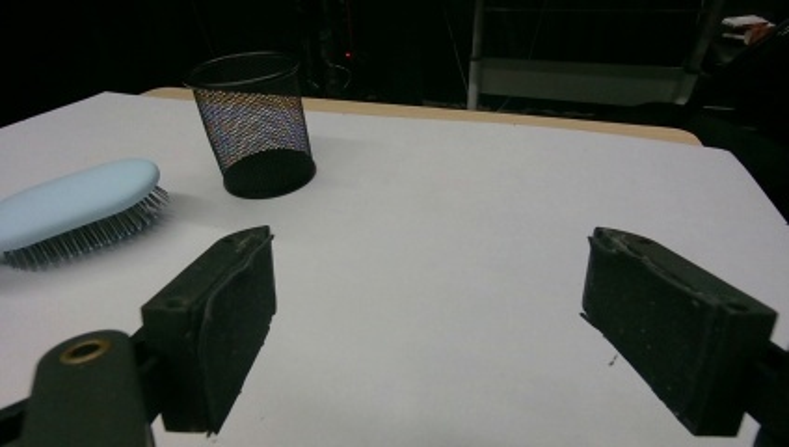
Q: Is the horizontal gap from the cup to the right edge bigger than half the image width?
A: Yes
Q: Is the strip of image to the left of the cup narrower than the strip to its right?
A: Yes
